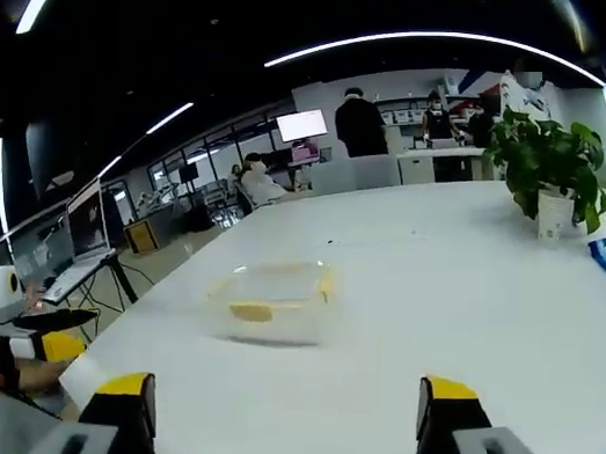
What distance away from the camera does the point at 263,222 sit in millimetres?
913

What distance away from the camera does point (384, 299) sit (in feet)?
1.139

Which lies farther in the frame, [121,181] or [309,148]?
[121,181]

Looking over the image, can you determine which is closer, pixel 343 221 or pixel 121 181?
pixel 343 221

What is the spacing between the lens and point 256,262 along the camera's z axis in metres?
0.588

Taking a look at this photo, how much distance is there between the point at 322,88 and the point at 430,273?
196.03 inches

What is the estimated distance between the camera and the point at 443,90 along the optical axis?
3601mm

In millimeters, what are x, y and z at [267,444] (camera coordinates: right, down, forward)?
(-31, 209, 165)

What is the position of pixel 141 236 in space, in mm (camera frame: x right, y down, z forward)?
(-3076, 102, 3957)

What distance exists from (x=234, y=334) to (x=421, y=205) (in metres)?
0.632

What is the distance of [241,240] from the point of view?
790mm

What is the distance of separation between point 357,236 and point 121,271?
0.833m

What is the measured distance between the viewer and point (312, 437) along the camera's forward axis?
0.167 meters

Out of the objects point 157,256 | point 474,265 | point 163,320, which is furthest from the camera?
point 157,256

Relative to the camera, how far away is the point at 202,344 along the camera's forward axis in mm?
335

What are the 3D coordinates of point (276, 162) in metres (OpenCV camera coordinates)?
(-0.496, -1.248, 4.580)

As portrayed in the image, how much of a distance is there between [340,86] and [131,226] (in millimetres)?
4968

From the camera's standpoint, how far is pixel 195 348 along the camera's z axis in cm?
32.8

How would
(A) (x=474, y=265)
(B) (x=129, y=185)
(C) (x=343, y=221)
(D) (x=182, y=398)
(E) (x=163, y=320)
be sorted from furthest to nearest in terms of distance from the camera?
1. (B) (x=129, y=185)
2. (C) (x=343, y=221)
3. (E) (x=163, y=320)
4. (A) (x=474, y=265)
5. (D) (x=182, y=398)

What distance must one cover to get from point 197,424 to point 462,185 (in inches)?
41.03

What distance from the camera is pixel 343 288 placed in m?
0.400

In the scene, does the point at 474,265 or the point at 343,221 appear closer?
the point at 474,265

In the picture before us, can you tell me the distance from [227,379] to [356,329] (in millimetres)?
184
